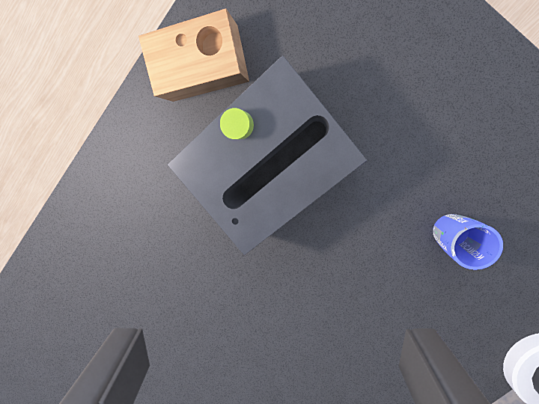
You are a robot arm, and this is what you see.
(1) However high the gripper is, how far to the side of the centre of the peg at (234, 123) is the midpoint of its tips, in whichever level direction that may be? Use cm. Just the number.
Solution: 10
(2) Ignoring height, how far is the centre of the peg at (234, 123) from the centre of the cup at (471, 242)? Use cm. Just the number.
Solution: 25
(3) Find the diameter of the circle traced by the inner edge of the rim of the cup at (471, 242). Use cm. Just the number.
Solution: 4
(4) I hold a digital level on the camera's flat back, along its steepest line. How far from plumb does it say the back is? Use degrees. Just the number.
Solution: 76
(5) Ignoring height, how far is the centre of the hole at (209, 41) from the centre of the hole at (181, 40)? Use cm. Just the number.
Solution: 3
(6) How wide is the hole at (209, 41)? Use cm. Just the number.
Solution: 3
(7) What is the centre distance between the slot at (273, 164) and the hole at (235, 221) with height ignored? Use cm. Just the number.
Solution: 7
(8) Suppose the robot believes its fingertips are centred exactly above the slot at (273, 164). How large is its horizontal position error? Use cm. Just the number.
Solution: 5
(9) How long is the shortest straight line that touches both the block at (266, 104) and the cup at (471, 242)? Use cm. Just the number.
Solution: 11
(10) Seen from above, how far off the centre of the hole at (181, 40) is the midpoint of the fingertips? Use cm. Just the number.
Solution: 21
